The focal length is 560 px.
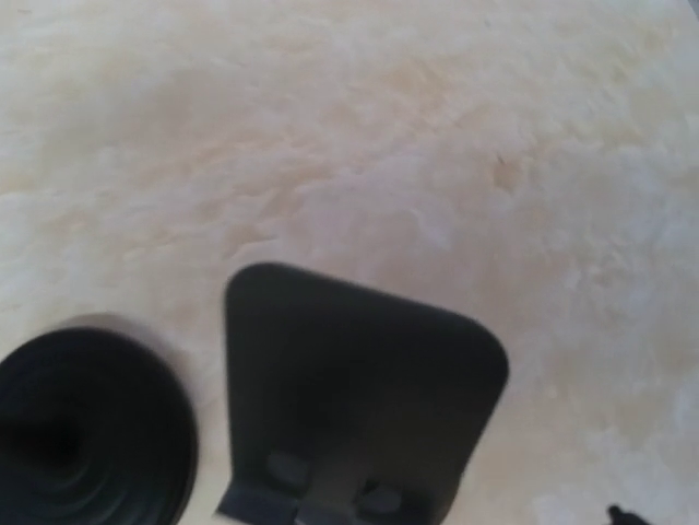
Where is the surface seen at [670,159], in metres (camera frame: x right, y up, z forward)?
(0.189, 0.060, 0.292)

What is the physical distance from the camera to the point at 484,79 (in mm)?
314

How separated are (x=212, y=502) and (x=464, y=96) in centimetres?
24.9

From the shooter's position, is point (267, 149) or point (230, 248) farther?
point (267, 149)

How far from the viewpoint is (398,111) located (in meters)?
0.305

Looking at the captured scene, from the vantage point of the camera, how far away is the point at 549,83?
0.313 m

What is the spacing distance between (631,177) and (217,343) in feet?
0.776

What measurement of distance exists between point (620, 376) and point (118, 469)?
22.8cm

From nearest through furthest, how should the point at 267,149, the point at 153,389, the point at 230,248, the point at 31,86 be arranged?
1. the point at 153,389
2. the point at 230,248
3. the point at 267,149
4. the point at 31,86

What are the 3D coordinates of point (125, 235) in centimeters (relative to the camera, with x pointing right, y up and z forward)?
(-11.2, 1.4, 27.5)

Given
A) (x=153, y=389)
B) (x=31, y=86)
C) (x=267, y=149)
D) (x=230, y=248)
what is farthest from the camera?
(x=31, y=86)

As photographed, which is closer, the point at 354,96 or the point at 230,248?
the point at 230,248

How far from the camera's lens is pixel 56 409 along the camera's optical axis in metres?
0.222

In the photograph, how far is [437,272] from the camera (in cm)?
26.5

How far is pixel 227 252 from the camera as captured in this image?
27.1cm

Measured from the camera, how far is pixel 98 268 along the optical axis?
26.8cm

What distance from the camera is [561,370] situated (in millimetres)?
246

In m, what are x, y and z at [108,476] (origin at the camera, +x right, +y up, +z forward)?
(-0.097, -0.088, 0.210)

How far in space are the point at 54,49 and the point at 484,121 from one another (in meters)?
0.279

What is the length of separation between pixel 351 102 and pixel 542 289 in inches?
5.73

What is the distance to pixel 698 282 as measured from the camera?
0.262 metres

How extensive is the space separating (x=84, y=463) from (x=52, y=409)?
2.9cm

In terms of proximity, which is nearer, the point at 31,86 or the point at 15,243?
the point at 15,243
